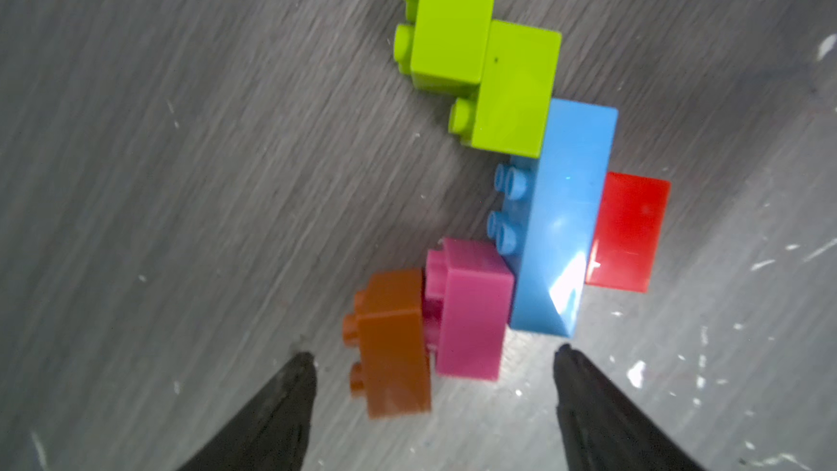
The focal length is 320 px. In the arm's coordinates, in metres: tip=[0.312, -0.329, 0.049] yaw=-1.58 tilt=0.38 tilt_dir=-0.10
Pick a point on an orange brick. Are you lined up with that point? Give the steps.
Orange brick: at (393, 345)
Spot straight below the gripper: (429, 373)
Offset right in the image ≈ -0.010 m
Offset up in the image ≈ 0.011 m
Image right, in the arm's axes = (cos(yaw), sin(yaw)) = (cos(-1.58), sin(-1.58)) = (-0.009, -1.000)
Image up, in the arm's axes = (-sin(yaw), cos(yaw)) = (1.000, -0.009)
Move = offset right * image right + offset up * image up = -0.010 * (-0.009, -1.000) + 0.011 * (1.000, -0.009) = (0.011, 0.010) m
Target = tip + move = (0.312, -0.329) + (0.011, 0.010) = (0.323, -0.319) m
Distance to move = sqrt(0.011^2 + 0.010^2) = 0.015 m
Lined up (within 0.02 m)? 0.015 < 0.02, so yes
